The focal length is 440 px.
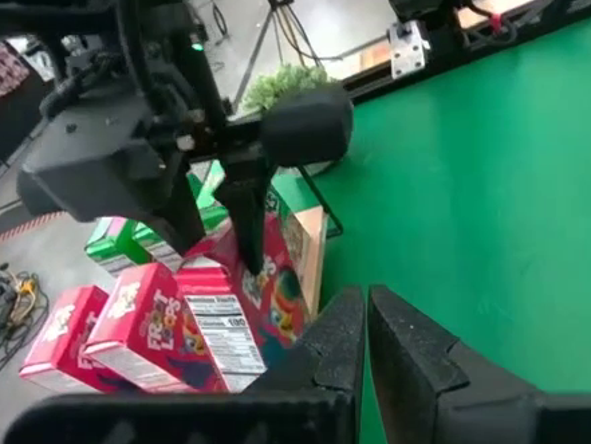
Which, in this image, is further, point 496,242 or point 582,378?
point 496,242

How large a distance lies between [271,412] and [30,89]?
21.259 ft

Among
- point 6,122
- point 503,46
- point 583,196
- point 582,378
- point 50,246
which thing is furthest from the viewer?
point 6,122

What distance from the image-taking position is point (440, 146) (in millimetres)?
513

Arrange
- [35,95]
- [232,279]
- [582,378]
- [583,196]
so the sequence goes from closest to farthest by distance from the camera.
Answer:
[232,279]
[582,378]
[583,196]
[35,95]

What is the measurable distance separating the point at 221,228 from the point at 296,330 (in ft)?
0.309

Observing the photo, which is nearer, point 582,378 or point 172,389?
point 582,378

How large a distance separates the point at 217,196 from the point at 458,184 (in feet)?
1.024

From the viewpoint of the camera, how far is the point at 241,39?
385.6 cm

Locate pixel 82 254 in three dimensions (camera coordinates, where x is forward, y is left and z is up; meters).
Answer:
(2.755, 1.306, -0.199)

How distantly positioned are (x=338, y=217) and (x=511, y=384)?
1.522 feet

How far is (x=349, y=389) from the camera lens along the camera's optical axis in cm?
5.9

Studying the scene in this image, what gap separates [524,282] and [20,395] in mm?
2391

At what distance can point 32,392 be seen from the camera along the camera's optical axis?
205.1 cm

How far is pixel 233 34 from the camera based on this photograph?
4.093 metres

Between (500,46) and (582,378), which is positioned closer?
(582,378)

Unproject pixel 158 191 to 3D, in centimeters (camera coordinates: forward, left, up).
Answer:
(18.8, 5.8, 1.3)

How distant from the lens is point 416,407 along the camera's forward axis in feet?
0.211

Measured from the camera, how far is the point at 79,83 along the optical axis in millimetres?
200

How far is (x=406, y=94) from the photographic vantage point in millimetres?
619

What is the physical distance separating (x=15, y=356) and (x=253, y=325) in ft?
8.552

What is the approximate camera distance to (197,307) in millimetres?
262

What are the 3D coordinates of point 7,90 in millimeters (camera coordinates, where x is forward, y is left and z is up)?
(5189, 3294, 1506)
